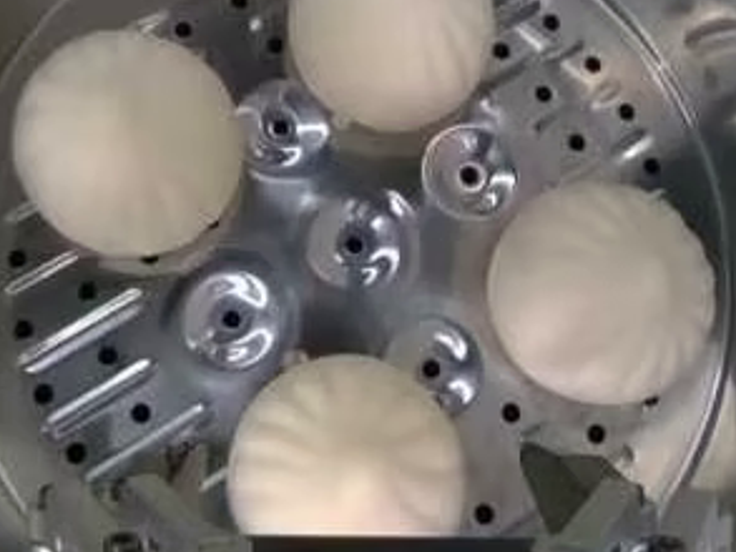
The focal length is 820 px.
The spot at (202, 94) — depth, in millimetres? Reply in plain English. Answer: The spot at (202, 94) lies at roughly 270 mm from the camera.
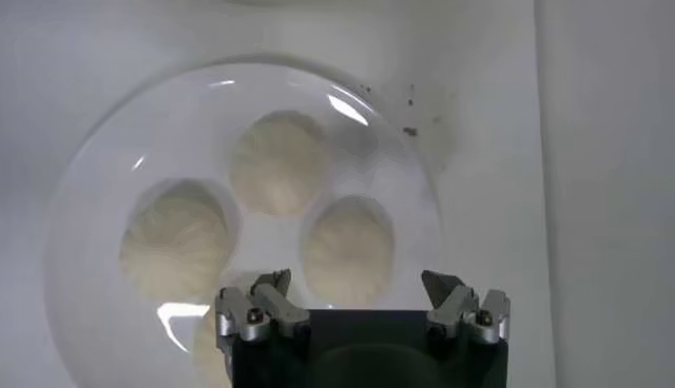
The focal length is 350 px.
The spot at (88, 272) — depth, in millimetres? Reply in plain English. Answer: The spot at (88, 272) lies at roughly 269 mm from the camera.
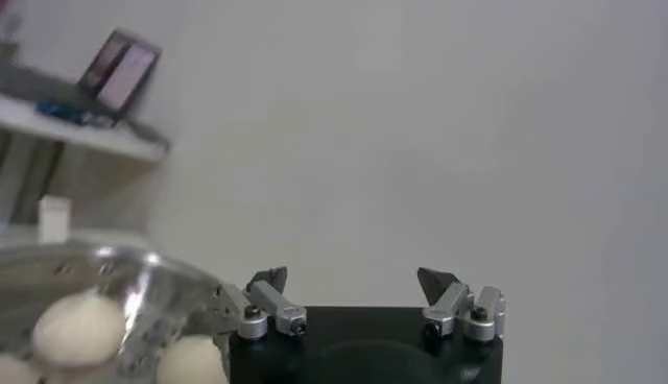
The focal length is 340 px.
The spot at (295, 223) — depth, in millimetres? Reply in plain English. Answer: The spot at (295, 223) lies at roughly 651 mm from the camera.
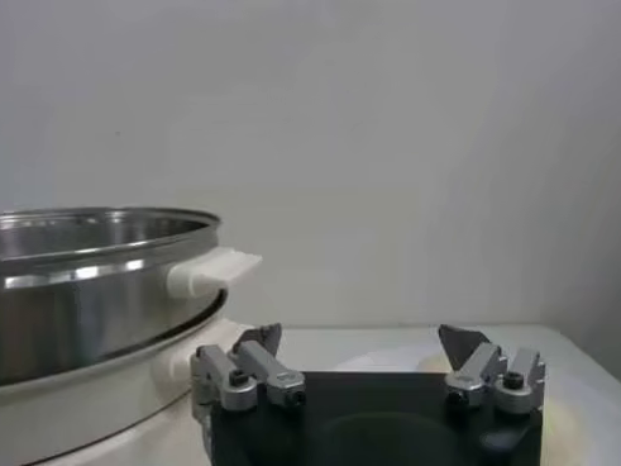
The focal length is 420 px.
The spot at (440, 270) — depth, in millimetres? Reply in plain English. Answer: The spot at (440, 270) lies at roughly 672 mm from the camera.
